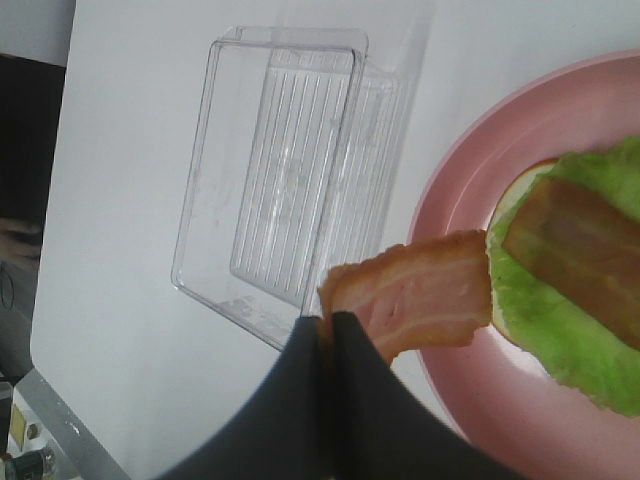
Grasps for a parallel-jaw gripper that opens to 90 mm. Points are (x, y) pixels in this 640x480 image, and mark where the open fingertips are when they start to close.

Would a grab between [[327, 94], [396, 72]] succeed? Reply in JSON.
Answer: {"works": false, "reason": "slips"}

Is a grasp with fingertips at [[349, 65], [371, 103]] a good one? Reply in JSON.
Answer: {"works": true}

